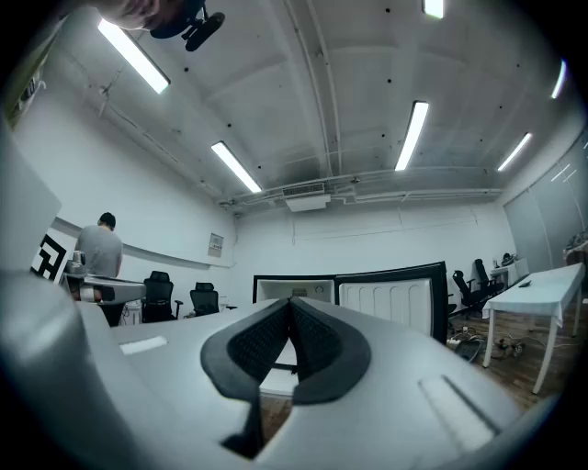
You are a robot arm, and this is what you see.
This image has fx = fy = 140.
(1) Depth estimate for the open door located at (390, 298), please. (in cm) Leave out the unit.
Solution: 35.4
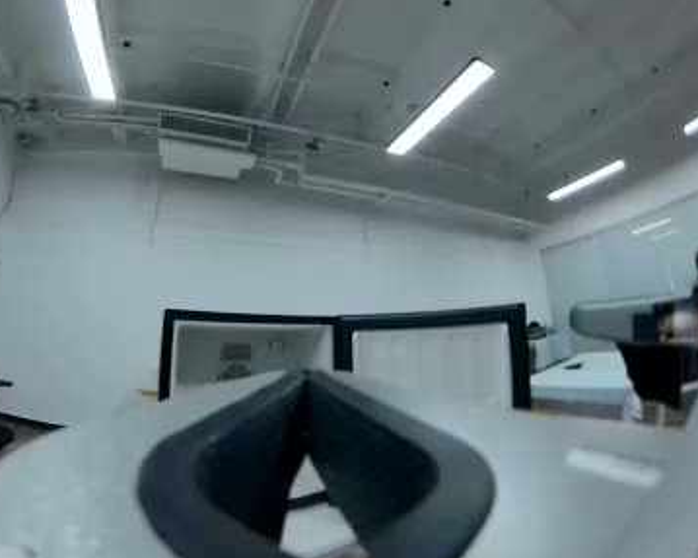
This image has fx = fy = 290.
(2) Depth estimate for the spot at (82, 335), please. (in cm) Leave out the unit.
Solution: 204.5
